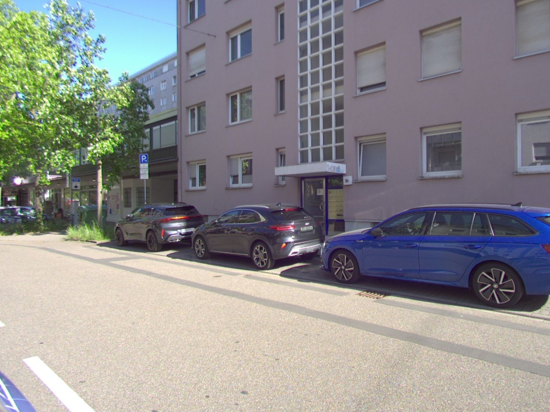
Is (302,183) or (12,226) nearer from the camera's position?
(302,183)

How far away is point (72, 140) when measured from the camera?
1896 centimetres

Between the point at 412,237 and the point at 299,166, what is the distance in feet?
21.7

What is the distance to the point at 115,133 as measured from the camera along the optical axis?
19.6 m

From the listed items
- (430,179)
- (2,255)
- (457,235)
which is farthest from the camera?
(2,255)

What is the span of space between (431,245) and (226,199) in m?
12.0

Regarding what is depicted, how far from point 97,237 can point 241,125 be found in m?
8.08

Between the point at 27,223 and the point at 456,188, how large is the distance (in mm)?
22701

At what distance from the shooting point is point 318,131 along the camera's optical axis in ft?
43.2

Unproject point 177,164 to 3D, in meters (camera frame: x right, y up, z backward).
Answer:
(-5.23, 2.16, -20.30)

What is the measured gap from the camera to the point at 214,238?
33.9 feet

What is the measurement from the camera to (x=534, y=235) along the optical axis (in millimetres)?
5023

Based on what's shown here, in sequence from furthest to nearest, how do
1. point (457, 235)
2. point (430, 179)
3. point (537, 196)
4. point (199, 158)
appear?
1. point (199, 158)
2. point (430, 179)
3. point (537, 196)
4. point (457, 235)

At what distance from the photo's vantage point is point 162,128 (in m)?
25.3

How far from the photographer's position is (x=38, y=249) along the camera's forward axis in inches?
572

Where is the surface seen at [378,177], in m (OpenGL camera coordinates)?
(3.30, 0.88, -11.66)

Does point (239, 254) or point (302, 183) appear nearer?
point (239, 254)

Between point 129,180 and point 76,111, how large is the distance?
467 inches

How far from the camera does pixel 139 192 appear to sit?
28.4m

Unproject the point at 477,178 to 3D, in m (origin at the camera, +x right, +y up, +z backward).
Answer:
(5.25, 0.68, -9.35)

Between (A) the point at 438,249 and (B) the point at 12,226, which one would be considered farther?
(B) the point at 12,226

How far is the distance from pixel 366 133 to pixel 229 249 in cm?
563

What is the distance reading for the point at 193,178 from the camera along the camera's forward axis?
19.2 m
